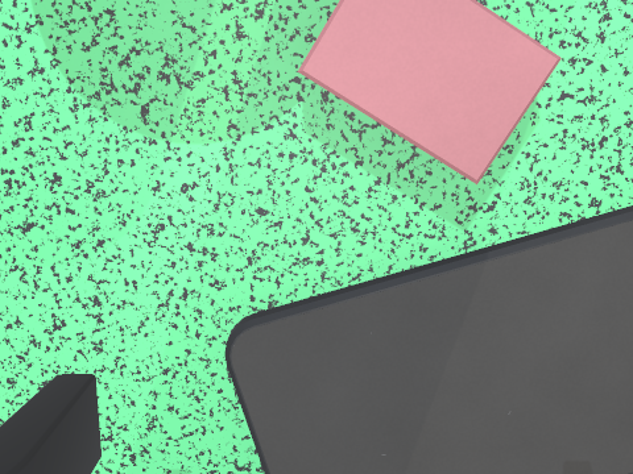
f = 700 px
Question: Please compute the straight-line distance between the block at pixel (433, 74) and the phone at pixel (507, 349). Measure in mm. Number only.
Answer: 80

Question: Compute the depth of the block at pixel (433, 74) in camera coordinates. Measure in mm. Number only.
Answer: 160

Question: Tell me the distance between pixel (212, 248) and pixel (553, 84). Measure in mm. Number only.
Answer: 102

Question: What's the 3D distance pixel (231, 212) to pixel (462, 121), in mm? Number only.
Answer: 67

